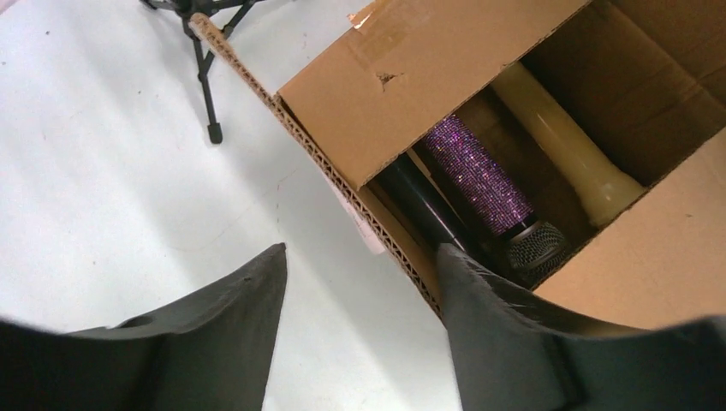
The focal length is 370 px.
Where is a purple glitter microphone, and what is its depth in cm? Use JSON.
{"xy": [449, 149], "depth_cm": 31.7}
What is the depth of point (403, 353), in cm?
35.3
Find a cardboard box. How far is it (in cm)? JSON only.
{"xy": [631, 72], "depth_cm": 24.6}
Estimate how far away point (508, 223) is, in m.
0.302
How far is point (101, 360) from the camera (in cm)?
4.7
